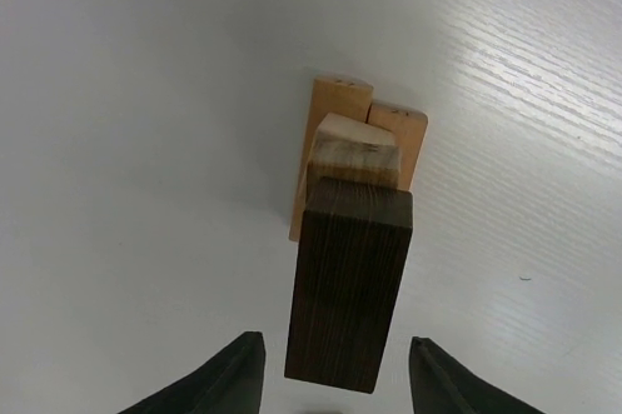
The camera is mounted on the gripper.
What's the end-to-end length of the dark brown wooden block seen at (x=356, y=223)? 6.5 cm
Width of the dark brown wooden block seen at (x=356, y=223) please. 2.9 cm
I want the one farther from the camera, the dark brown wooden block seen at (x=356, y=223) or the light tan wood block seen at (x=406, y=123). the light tan wood block
